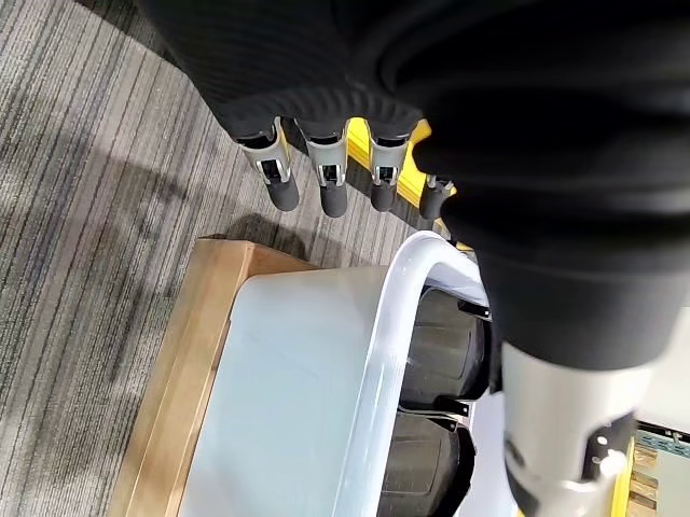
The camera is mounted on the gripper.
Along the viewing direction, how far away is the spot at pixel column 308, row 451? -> ~0.284 meters
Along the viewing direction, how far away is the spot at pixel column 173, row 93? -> ~0.586 meters
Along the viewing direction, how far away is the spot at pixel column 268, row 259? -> ~0.521 meters
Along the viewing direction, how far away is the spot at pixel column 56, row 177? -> ~0.483 meters
